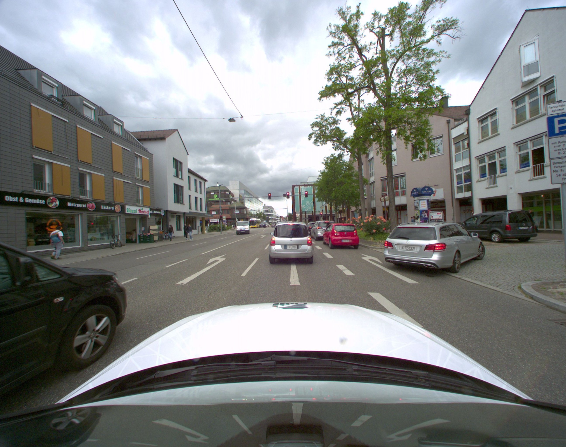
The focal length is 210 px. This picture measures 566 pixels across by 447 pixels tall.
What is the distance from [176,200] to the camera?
87.8ft

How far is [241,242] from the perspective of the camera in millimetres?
16690

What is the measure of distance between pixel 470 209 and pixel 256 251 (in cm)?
2686

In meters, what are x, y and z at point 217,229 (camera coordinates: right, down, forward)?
(-20.71, 2.09, 62.85)

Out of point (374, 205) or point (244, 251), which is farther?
point (374, 205)

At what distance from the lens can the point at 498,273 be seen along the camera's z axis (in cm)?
584

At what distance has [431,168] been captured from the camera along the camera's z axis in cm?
2520

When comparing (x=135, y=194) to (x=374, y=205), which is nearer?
(x=135, y=194)

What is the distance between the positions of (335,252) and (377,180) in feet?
77.1

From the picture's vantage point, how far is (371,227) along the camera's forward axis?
15.2 metres

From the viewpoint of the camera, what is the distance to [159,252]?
12506 mm

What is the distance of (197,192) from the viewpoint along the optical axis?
38.5 metres

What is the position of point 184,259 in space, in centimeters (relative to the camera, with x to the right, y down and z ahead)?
(-428, 155, 887)

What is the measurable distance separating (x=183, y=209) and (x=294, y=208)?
41062mm

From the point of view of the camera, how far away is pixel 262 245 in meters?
13.8

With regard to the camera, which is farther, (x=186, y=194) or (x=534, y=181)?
(x=186, y=194)

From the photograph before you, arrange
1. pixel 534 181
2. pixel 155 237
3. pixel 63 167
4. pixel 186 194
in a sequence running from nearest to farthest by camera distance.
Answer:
pixel 63 167, pixel 534 181, pixel 155 237, pixel 186 194

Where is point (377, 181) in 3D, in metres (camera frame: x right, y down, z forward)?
(12.96, -5.74, 30.26)

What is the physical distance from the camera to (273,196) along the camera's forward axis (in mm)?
35834

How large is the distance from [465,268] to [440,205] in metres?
25.2

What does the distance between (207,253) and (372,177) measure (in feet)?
94.3

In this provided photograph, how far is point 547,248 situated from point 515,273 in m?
6.60

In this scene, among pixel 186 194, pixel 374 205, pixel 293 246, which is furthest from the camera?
pixel 374 205
